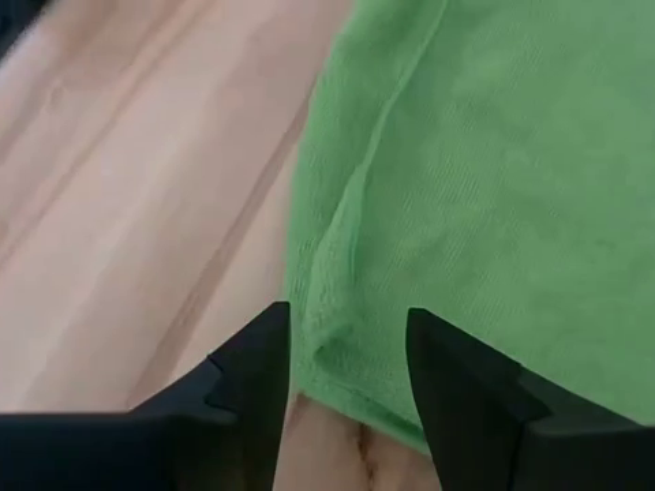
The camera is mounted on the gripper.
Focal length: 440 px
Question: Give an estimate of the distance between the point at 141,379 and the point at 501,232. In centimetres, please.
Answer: 14.7 cm

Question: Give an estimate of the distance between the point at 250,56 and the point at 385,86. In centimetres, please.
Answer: 6.4 cm

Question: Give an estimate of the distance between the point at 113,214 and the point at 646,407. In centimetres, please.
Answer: 21.1 cm

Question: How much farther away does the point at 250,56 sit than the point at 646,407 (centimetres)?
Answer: 4.0 cm

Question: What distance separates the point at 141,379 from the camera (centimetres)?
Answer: 15.7 cm

